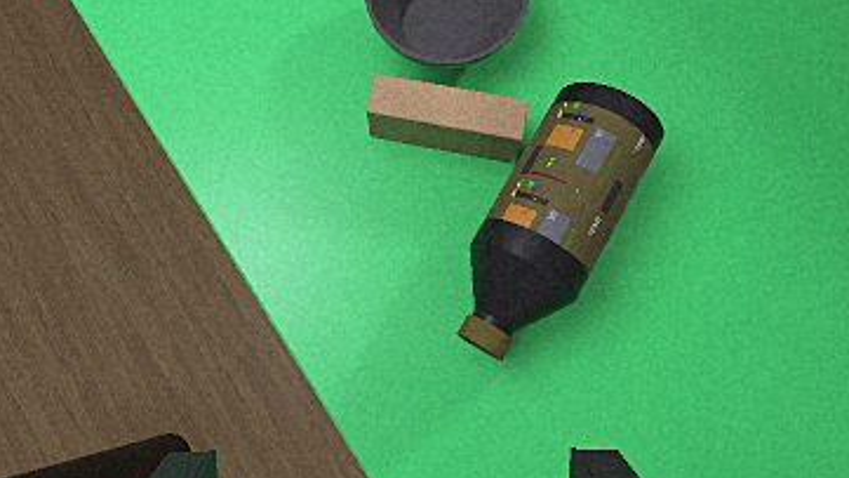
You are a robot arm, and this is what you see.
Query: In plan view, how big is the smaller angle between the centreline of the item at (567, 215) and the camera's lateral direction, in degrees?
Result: 59
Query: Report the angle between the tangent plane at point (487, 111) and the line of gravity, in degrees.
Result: 90
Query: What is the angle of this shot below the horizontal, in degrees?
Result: 78
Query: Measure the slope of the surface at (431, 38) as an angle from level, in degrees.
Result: 0
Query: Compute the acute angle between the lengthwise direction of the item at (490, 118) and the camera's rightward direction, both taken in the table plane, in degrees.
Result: 11
